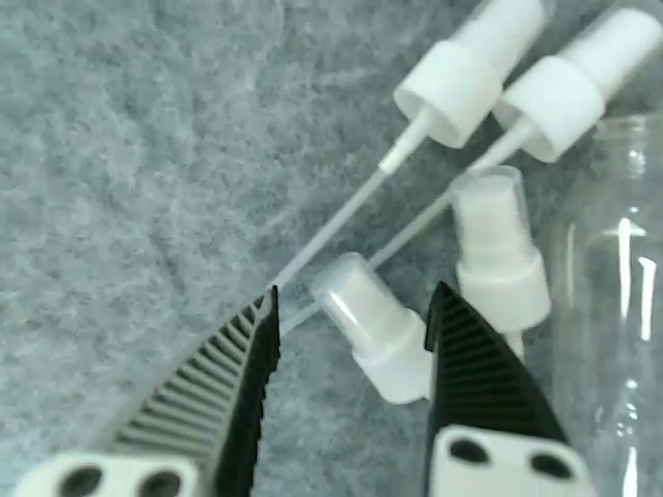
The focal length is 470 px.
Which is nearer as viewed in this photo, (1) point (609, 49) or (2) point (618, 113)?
(1) point (609, 49)

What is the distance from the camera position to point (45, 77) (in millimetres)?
132

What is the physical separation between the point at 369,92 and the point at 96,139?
0.262ft

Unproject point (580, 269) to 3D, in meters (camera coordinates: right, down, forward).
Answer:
(0.078, 0.006, 0.146)

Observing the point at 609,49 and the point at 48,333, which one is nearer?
the point at 609,49

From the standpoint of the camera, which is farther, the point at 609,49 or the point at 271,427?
the point at 271,427

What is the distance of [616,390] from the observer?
0.498ft

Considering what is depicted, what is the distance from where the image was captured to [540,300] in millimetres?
115

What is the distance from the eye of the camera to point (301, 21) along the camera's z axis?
0.134 metres

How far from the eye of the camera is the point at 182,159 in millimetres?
136

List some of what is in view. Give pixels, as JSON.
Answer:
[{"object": "clear bottle", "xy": [617, 300]}]

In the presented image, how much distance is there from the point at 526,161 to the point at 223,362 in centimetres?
10.5

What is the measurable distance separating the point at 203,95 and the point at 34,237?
6.4 cm

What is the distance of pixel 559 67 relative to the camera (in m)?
0.108

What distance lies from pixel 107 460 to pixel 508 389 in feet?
0.239

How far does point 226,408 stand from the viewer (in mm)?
89

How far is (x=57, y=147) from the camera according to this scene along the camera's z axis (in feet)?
0.439

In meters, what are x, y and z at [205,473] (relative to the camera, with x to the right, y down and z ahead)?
(-0.020, 0.036, 0.075)
